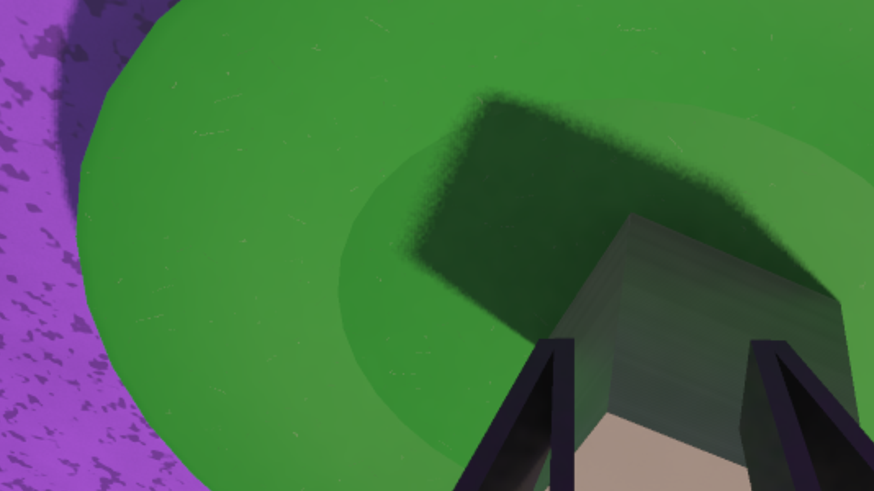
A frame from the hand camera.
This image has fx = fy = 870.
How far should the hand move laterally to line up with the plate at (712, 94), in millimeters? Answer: Right 17 mm
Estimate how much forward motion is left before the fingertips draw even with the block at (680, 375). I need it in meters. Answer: 0.047 m
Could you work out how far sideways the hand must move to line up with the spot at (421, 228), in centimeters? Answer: Left 4.4 cm
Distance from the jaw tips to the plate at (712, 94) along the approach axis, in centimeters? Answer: 7.8 cm
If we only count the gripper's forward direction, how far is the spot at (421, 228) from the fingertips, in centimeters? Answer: 9.3 cm
